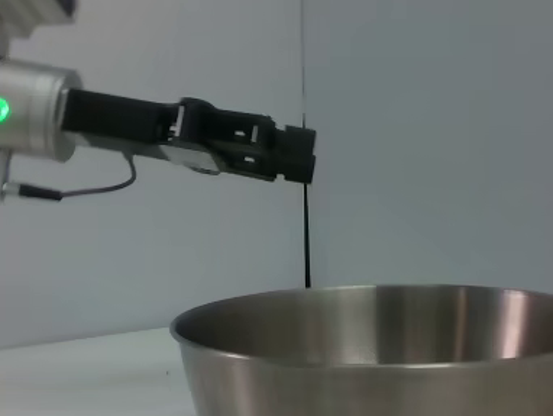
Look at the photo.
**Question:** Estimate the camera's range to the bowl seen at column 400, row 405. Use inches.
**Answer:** 13.4 inches

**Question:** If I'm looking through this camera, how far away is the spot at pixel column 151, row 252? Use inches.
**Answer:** 35.6 inches

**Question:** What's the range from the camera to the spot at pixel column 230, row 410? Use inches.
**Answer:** 14.9 inches

